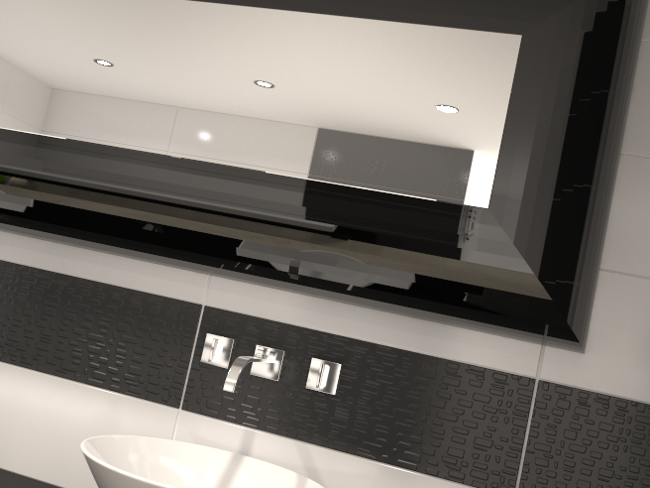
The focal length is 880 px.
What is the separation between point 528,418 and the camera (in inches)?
82.3

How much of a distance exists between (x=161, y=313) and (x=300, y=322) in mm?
388

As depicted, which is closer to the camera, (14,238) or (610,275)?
(610,275)

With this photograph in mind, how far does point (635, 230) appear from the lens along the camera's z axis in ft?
6.87

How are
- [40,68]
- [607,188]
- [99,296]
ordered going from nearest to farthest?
[607,188] < [40,68] < [99,296]

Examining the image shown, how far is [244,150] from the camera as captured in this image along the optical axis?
206 cm

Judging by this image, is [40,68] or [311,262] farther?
[40,68]

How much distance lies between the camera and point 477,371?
83.8 inches

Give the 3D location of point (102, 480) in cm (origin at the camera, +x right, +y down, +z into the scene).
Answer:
(-45, 48, 175)

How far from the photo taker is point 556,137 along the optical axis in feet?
6.31

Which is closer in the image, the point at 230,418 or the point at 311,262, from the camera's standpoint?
the point at 311,262

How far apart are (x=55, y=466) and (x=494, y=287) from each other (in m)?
1.27

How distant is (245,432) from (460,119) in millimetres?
948

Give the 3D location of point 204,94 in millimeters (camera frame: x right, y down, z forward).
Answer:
(-291, -361, 2106)

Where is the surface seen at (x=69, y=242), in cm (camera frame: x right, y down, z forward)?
(-69, 0, 234)

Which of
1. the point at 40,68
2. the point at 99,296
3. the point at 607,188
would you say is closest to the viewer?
the point at 607,188

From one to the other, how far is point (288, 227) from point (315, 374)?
406 mm

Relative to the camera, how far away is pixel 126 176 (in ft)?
7.00

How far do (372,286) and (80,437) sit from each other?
0.92m

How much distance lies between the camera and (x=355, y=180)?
6.53 feet

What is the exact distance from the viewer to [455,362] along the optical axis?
84.4 inches

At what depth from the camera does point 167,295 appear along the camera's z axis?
2.34m

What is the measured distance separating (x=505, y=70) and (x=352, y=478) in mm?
1027
